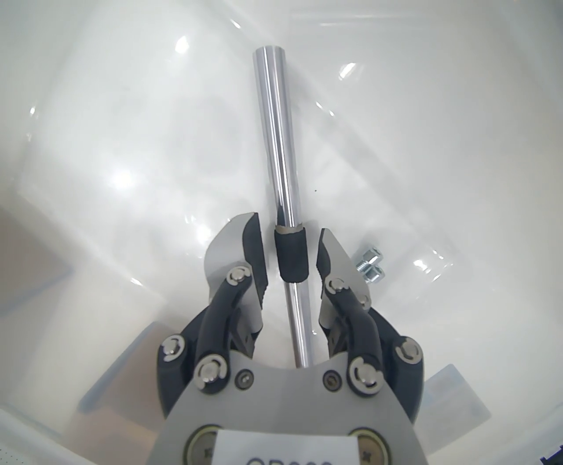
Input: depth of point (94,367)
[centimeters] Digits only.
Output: 18.5
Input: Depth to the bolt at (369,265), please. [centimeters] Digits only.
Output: 14.4
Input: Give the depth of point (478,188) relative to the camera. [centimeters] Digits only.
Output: 13.4
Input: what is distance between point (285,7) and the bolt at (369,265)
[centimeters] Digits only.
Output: 15.5
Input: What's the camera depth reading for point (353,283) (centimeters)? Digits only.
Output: 9.6
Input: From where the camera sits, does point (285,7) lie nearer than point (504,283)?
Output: yep
